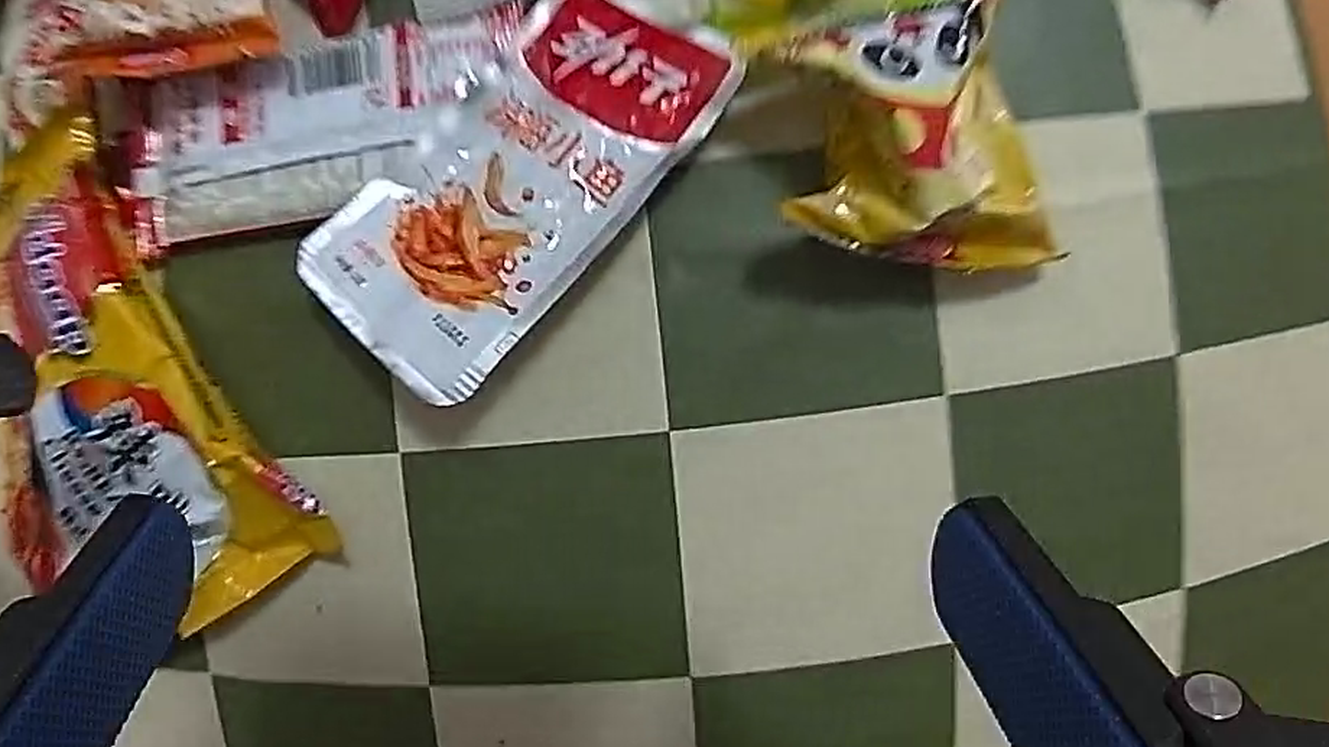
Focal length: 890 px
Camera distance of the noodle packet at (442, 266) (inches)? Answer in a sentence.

It's 9.1 inches away.

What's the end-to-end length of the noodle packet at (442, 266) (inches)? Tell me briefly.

close to 4.7 inches

